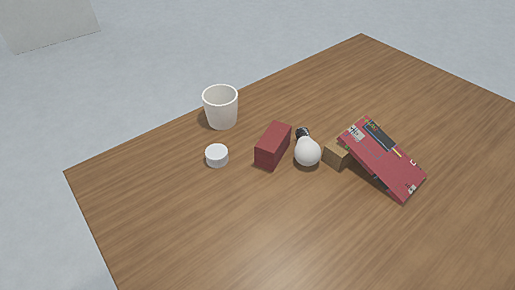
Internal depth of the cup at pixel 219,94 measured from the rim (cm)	6
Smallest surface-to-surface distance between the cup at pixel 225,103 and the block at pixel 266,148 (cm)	8
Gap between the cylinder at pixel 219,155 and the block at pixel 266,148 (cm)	5
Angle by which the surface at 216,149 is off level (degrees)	0
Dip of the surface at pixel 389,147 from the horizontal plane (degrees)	20
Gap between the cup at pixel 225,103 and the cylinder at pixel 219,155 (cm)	6
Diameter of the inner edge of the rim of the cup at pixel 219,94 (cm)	6
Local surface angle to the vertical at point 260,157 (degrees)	0
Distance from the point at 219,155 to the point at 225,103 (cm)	15
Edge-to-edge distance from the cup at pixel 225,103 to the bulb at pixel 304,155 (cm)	12
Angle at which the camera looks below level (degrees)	46
